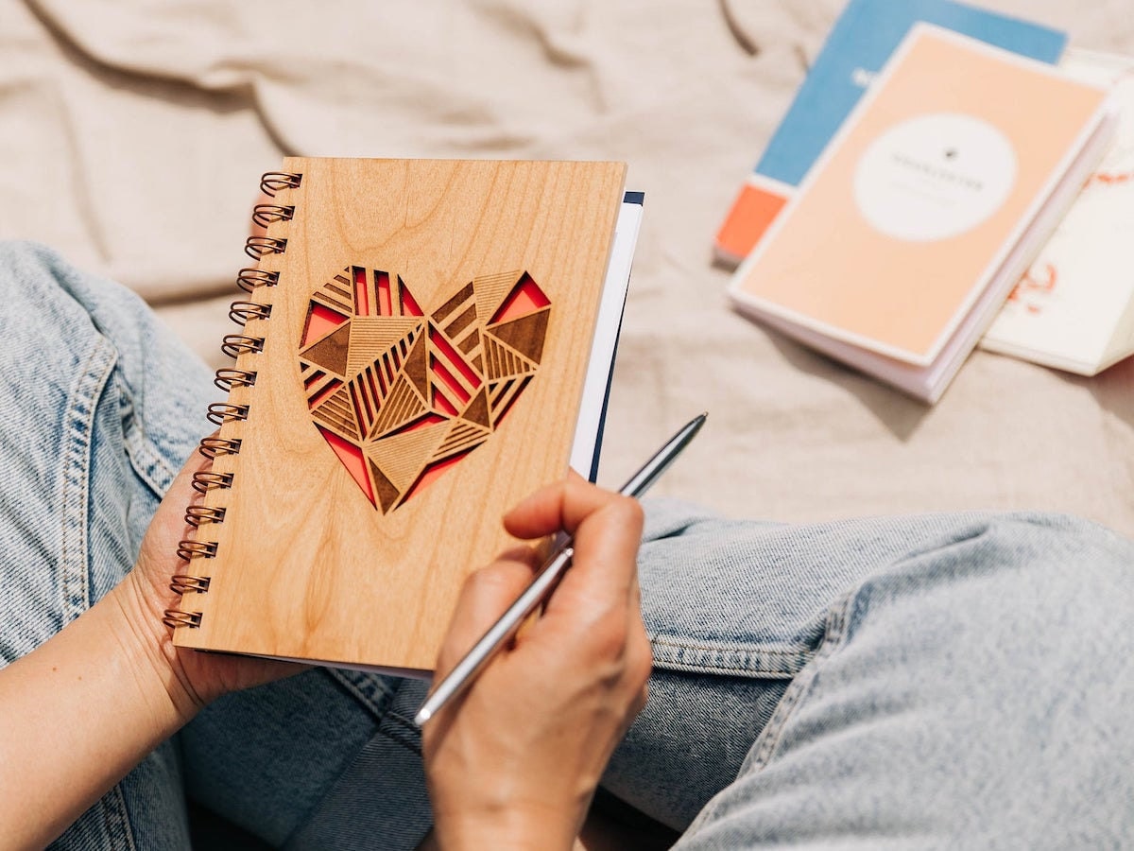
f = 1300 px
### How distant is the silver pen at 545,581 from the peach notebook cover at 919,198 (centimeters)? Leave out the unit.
34.2

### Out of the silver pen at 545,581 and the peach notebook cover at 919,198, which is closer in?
silver pen

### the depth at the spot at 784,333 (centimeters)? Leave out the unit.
63.3

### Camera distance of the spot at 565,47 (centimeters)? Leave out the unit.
70.0

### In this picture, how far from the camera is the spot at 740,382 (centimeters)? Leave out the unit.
62.6

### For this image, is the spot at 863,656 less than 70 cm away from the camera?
yes

